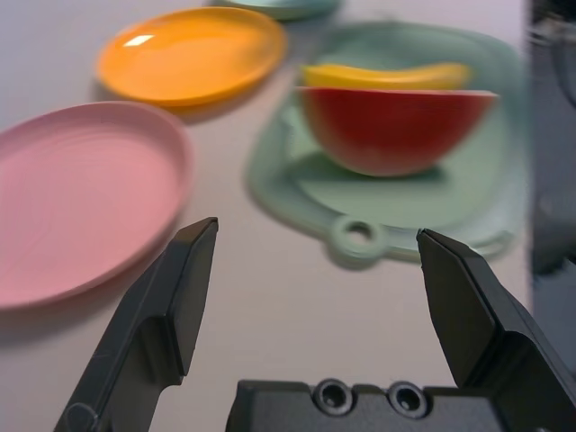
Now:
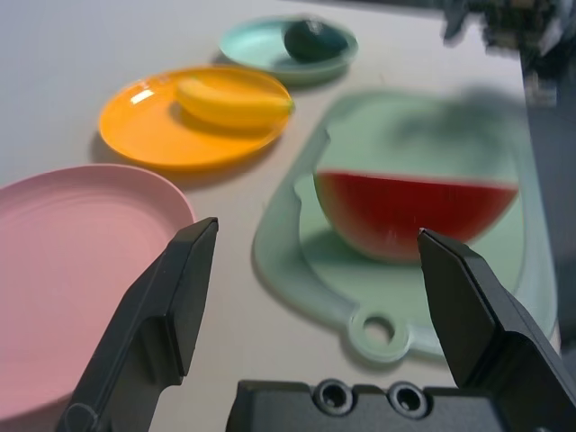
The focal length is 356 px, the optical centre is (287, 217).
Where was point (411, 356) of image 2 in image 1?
[389, 256]
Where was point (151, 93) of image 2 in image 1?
[149, 35]
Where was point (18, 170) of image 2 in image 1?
[27, 114]
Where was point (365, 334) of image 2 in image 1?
[346, 237]
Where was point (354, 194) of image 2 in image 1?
[334, 109]
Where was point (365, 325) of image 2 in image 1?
[347, 230]
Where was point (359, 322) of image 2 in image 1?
[341, 229]
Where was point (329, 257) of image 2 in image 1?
[317, 176]
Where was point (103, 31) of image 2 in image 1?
out of view
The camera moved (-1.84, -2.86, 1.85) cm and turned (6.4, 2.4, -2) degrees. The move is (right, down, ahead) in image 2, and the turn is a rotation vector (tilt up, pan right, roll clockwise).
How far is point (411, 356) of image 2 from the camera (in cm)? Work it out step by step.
In image 1: (389, 256)
Lens distortion: small
Without the rotation = (389, 256) rotated by (-6.4, -2.4, 2) degrees = (373, 300)
Disparity in y = 300 - 356 = -56 px
Pixels from centre = 300 - 217 = 83 px
Depth = (focal length * move down - pixels from centre * move ahead) / disparity = (356 * (-2.86) - 83 * 1.85) / (-56) = (-1018.16 - 153.55) / (-56) = -1171.71 / (-56) = 20.9 cm
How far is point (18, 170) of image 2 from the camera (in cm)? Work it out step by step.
In image 1: (27, 114)
Lens distortion: small
Without the rotation = (27, 114) rotated by (-6.4, -2.4, 2) degrees = (14, 144)
Disparity in y = 144 - 170 = -26 px
Pixels from centre = 144 - 217 = -73 px
Depth = (focal length * move down - pixels from centre * move ahead) / disparity = (356 * (-2.86) - (-73) * 1.85) / (-26) = (-1018.16 - (-135.05)) / (-26) = -883.11 / (-26) = 34.0 cm
